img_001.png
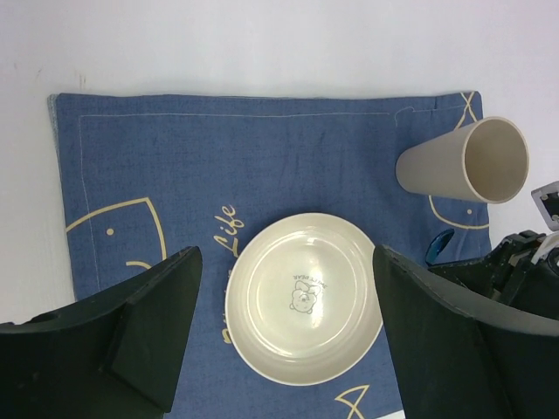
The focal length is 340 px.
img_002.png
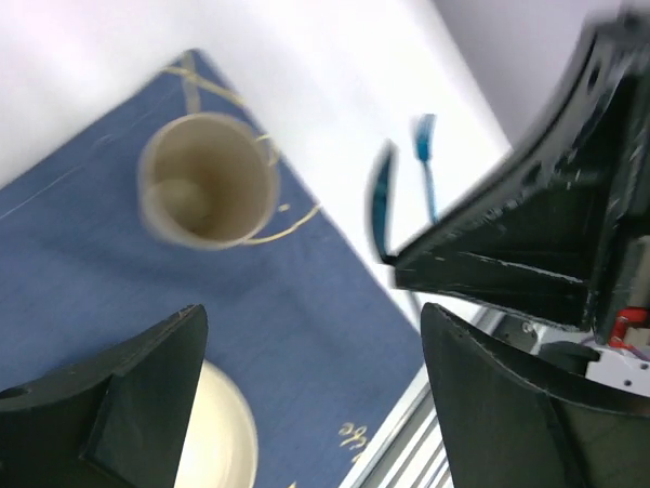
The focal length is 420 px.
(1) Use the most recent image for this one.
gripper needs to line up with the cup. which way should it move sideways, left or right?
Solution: Left.
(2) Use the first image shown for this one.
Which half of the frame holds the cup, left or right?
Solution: Right.
